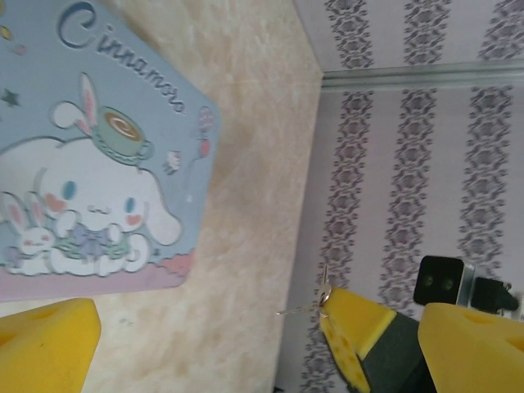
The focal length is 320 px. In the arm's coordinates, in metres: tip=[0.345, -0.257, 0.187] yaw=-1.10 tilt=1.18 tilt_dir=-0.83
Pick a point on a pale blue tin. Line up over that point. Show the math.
Pale blue tin: pixel (99, 164)
Spot straight below the gripper: (46, 262)
Offset right in the picture: about 0.029 m
Offset up in the picture: about 0.038 m
Picture right, in the arm's axes = (cos(yaw), sin(yaw)) = (cos(-1.10), sin(-1.10)) = (0.454, -0.891)
Picture up, in the arm's axes = (-sin(yaw), cos(yaw)) = (0.891, 0.454)
Move = offset right * picture right + offset up * picture up = 0.029 * (0.454, -0.891) + 0.038 * (0.891, 0.454) = (0.047, -0.009) m
New position = tip + move = (0.345, -0.257) + (0.047, -0.009) = (0.392, -0.266) m
Length of the move = sqrt(0.047^2 + (-0.009)^2) = 0.048 m
Lined up before moving (within 0.02 m)? 0.048 >= 0.02, so no
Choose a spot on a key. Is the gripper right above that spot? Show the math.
Key: pixel (325, 297)
Spot straight below the gripper: (46, 262)
Offset right in the picture: about 0.111 m
Offset up in the picture: about -0.050 m
Picture right, in the arm's axes = (cos(yaw), sin(yaw)) = (cos(-1.10), sin(-1.10)) = (0.454, -0.891)
Picture up, in the arm's axes = (-sin(yaw), cos(yaw)) = (0.891, 0.454)
Move = offset right * picture right + offset up * picture up = 0.111 * (0.454, -0.891) + (-0.050) * (0.891, 0.454) = (0.006, -0.122) m
New position = tip + move = (0.345, -0.257) + (0.006, -0.122) = (0.351, -0.379) m
Length of the move = sqrt(0.006^2 + (-0.122)^2) = 0.122 m
Lined up (within 0.02 m)? 0.122 >= 0.02, so no
